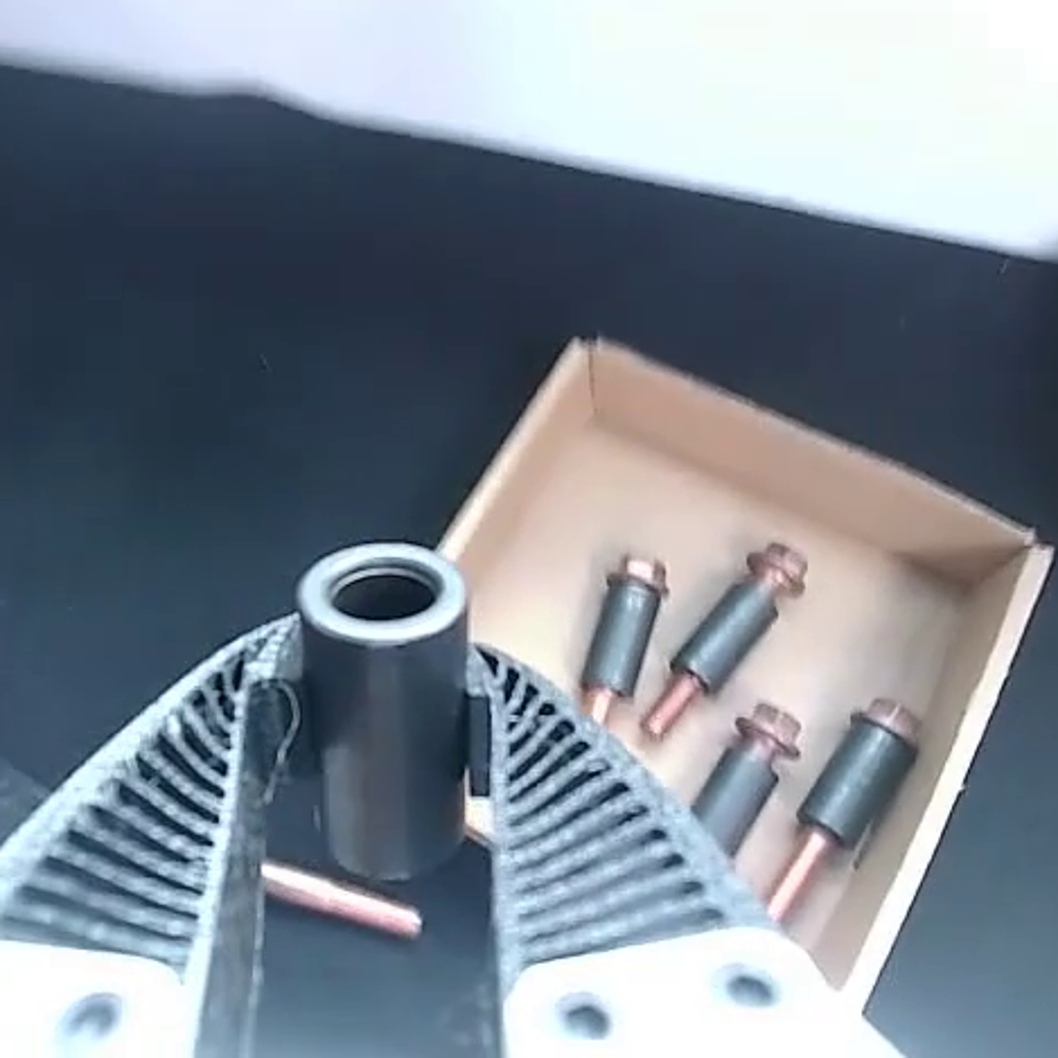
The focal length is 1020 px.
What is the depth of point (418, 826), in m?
0.128
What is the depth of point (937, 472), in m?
0.347
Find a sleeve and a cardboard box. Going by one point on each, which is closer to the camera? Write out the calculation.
Sleeve: pixel (384, 707), depth ≈ 11.7 cm
Cardboard box: pixel (986, 567), depth ≈ 31.1 cm
Compare the depths: 11.7 < 31.1
Closer to the camera: sleeve
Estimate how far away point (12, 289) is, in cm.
42.5
